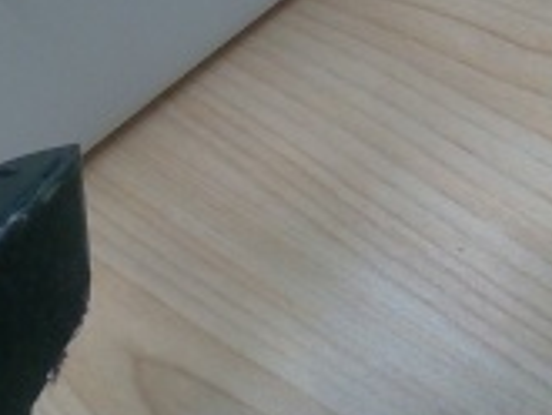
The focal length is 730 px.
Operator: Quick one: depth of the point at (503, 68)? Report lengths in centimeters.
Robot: Roughly 18.7cm from the viewpoint.
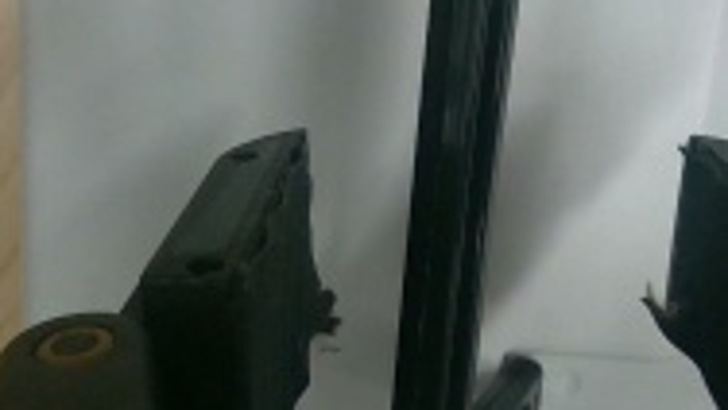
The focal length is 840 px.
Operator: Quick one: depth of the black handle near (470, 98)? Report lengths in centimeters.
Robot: Roughly 9.5cm from the viewpoint.
